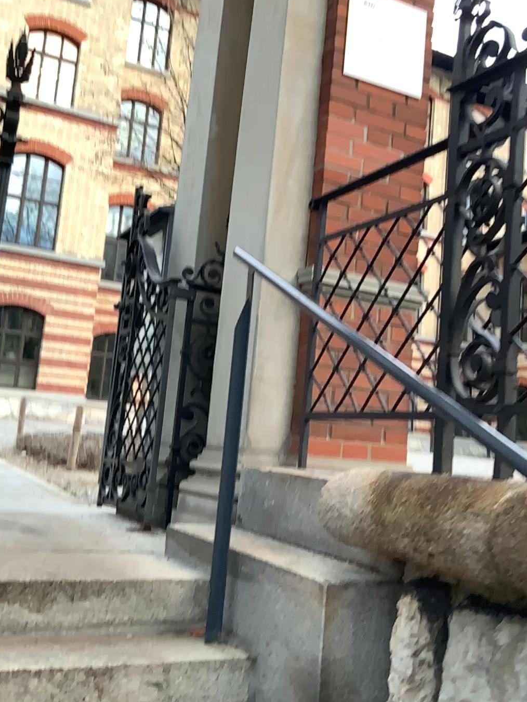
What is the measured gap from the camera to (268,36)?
3.60 m

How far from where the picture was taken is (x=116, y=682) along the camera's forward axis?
6.88 feet

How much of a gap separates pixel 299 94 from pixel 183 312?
1130mm

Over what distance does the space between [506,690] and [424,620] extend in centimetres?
34

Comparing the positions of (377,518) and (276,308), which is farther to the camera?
(276,308)

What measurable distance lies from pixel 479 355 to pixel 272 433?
1383 millimetres

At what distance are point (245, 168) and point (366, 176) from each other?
3.16 feet

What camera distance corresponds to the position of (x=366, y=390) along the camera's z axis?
3.03m

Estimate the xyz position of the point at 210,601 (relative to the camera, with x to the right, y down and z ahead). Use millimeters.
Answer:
(-158, 749, 2543)

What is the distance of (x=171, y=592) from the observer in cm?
255

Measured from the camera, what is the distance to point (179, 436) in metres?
3.77

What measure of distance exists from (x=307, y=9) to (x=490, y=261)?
2.02 meters

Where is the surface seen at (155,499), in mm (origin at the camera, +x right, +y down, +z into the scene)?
(-463, 638, 3636)

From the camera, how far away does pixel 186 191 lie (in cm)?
417

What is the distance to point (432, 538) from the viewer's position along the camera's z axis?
5.51 feet

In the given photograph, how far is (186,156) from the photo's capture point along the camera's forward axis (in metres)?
4.20

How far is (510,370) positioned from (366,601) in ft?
2.16

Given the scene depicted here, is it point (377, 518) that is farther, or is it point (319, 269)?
point (319, 269)

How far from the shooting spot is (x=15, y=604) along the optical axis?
7.72ft

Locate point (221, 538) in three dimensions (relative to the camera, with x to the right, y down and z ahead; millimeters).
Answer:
(-129, 585, 2635)
